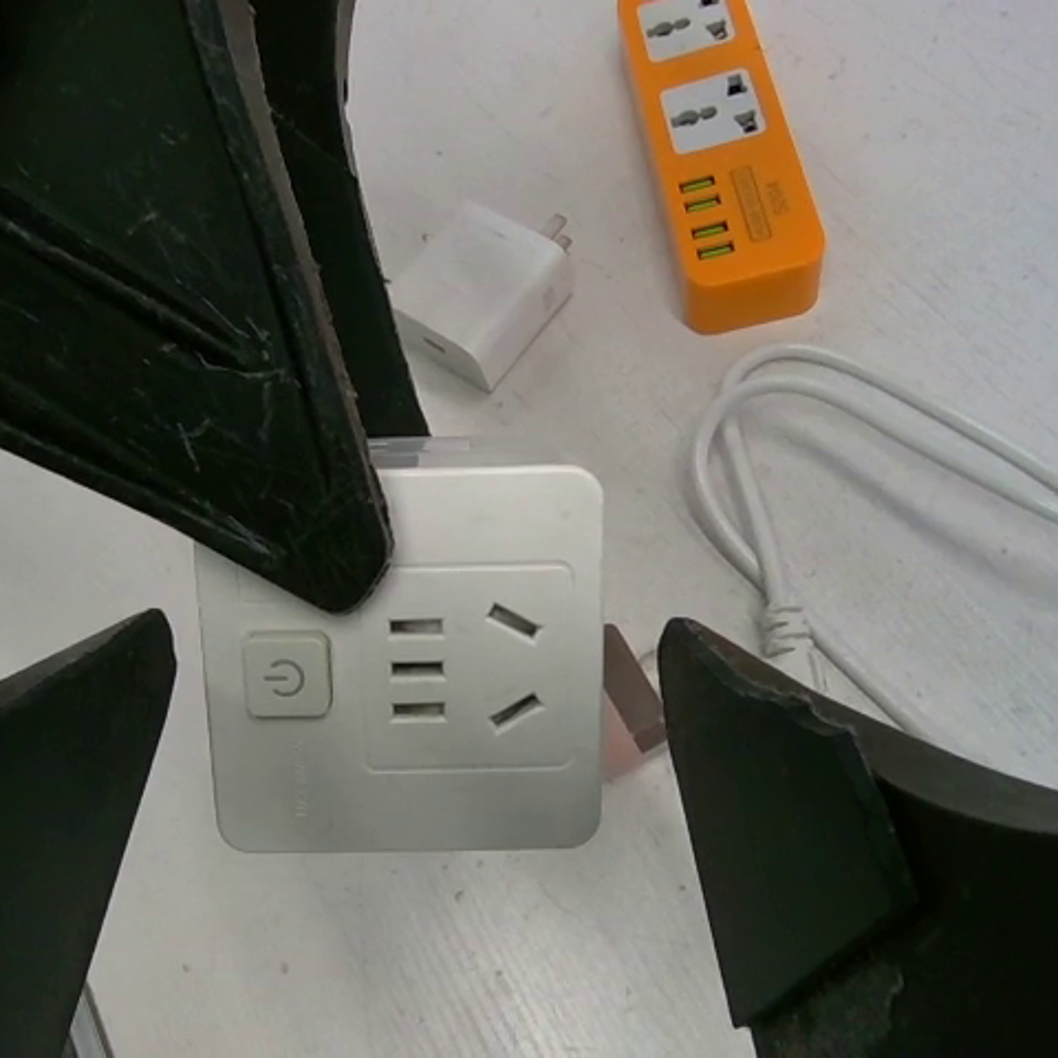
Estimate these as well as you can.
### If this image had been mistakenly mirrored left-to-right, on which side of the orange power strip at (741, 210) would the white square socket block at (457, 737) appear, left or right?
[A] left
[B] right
[B] right

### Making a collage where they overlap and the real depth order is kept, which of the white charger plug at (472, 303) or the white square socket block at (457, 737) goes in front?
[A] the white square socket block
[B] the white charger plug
[A] the white square socket block

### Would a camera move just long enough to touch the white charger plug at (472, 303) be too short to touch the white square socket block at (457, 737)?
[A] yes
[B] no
[B] no

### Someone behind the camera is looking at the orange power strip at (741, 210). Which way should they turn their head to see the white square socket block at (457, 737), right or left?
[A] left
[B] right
[A] left

